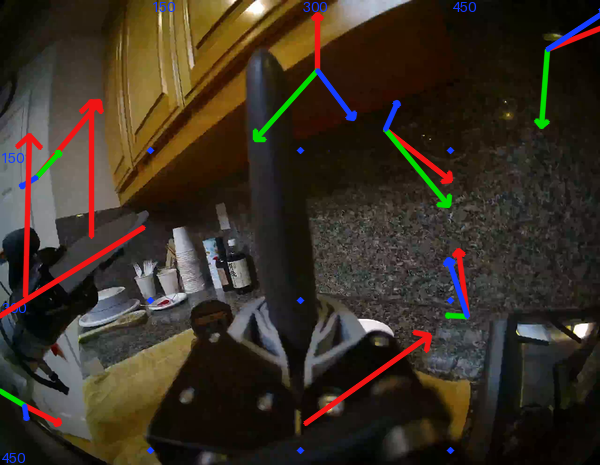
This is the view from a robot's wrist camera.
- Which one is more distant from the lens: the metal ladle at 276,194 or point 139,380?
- point 139,380
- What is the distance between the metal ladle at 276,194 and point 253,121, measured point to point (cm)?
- 2.7 centimetres
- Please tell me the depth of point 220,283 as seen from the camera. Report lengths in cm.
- 91.6 centimetres
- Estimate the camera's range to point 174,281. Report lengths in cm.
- 100.4 centimetres
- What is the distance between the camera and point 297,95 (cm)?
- 35.0 centimetres
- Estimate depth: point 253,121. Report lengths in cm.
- 7.7 centimetres
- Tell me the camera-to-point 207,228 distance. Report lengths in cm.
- 104.7 centimetres
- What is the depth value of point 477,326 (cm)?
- 37.3 centimetres
